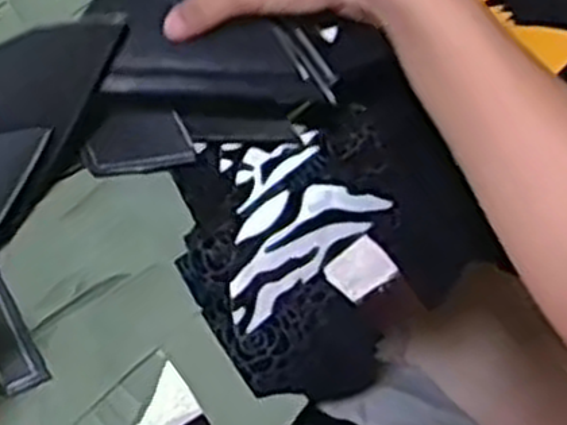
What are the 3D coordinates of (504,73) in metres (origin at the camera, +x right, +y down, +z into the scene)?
(0.089, -0.058, 0.437)

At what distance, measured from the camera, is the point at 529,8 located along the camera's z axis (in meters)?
0.63

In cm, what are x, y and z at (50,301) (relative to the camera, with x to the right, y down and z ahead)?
(-12.9, 5.0, 54.8)

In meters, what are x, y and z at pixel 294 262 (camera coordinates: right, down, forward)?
(0.005, 0.028, 0.579)

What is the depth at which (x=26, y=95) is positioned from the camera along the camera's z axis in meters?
0.52

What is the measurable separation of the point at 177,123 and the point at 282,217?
0.262ft

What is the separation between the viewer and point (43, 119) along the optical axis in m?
0.53

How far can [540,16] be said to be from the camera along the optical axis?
63.1 centimetres

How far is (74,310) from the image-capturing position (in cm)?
54.6

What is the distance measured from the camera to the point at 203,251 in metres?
0.57

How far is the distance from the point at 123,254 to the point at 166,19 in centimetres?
14.2

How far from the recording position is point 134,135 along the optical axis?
0.57 metres

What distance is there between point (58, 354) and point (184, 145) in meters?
0.14

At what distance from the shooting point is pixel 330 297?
59.3 centimetres

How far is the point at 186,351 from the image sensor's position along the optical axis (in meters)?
0.56
